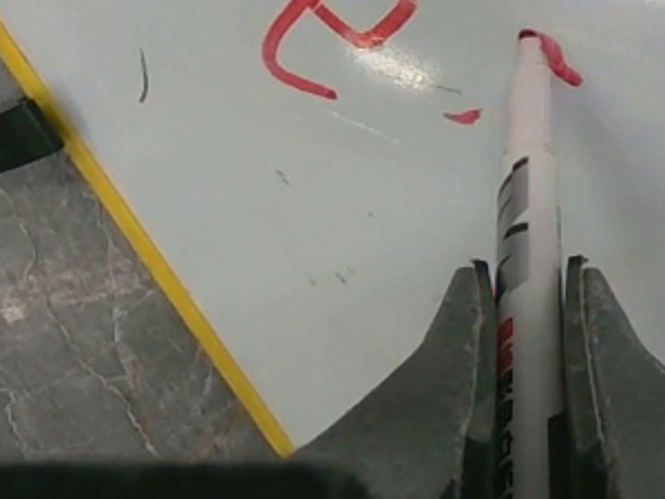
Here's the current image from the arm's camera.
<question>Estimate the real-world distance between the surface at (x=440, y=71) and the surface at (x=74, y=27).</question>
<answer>It comes to 0.086 m.</answer>
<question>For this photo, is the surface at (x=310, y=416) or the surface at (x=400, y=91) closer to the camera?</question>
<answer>The surface at (x=400, y=91), by the look of it.</answer>
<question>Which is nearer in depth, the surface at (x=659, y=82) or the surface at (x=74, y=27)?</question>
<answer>I'd say the surface at (x=659, y=82).</answer>
